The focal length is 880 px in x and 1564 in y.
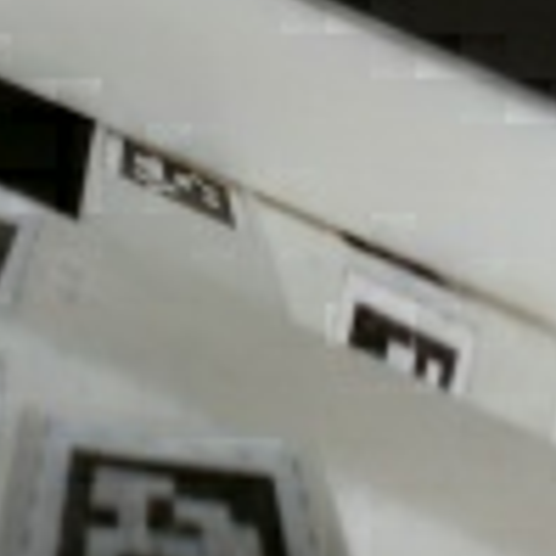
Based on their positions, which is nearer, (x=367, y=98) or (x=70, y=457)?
(x=70, y=457)

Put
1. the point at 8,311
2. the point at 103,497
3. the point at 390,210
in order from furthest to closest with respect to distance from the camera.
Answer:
the point at 390,210 → the point at 8,311 → the point at 103,497

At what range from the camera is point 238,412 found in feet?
0.324

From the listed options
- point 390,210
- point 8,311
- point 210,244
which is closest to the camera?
point 8,311

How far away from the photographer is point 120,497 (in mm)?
72

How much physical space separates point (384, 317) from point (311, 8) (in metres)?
0.037

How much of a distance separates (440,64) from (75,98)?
0.224 ft

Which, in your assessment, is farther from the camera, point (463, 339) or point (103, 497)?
point (463, 339)

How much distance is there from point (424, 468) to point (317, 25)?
0.233 ft

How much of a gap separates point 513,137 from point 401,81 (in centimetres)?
2.2

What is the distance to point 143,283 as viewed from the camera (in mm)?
115

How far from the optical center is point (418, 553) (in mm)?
100

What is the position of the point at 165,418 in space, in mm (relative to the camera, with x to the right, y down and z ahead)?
(-12, 9, 95)

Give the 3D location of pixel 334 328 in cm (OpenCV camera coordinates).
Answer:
(1.1, 0.6, 17.7)

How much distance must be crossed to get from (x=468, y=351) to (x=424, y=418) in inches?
2.56

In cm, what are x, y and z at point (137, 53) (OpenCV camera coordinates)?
(-2.6, -2.4, 16.3)

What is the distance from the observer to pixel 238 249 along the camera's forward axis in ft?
0.501

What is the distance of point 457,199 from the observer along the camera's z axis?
0.578 feet

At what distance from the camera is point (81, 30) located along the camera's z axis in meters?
0.161

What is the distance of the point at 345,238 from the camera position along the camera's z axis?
176 millimetres

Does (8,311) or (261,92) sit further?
(261,92)

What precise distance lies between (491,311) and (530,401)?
0.013 metres

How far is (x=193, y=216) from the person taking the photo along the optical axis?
0.513 ft
